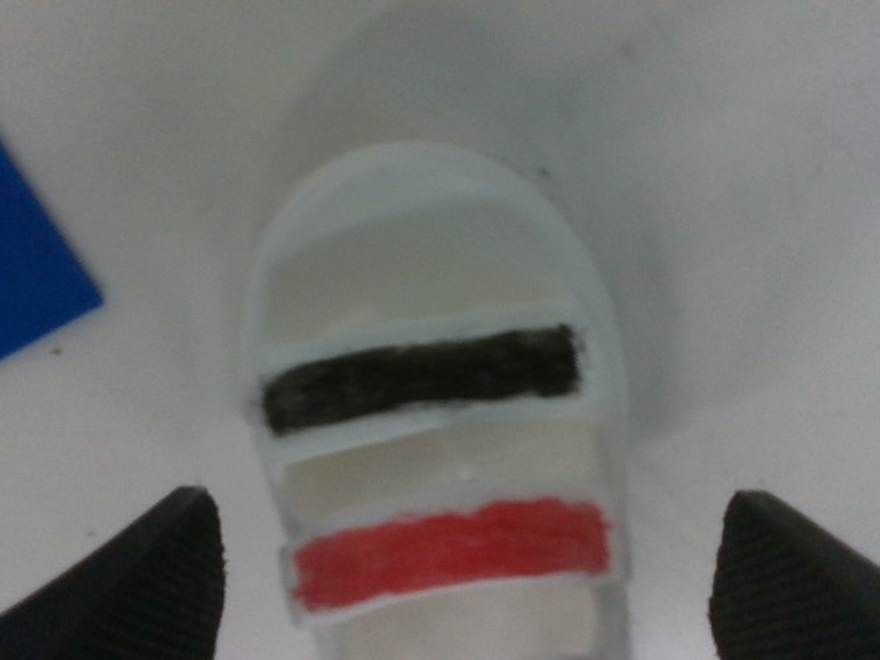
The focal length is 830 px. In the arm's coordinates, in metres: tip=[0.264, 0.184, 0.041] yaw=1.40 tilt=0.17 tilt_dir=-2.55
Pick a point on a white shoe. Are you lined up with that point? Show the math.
White shoe: at (435, 422)
Going straight down, the gripper lands at: (470, 549)
Offset right in the picture ≈ -0.005 m
Offset up in the picture ≈ 0.021 m
Picture right, in the arm's axes = (cos(yaw), sin(yaw)) = (cos(1.40), sin(1.40)) = (0.170, 0.985)
Picture up, in the arm's axes = (-sin(yaw), cos(yaw)) = (-0.985, 0.170)
Move = offset right · picture right + offset up · picture up = -0.005 · (0.170, 0.985) + 0.021 · (-0.985, 0.170) = (-0.022, -0.001) m
Goal = tip + move = (0.264, 0.184) + (-0.022, -0.001) = (0.242, 0.183) m
Distance to move = √((-0.022)² + (-0.001)²) = 0.022 m
Lined up (within 0.02 m)? 0.022 ≥ 0.02, so no
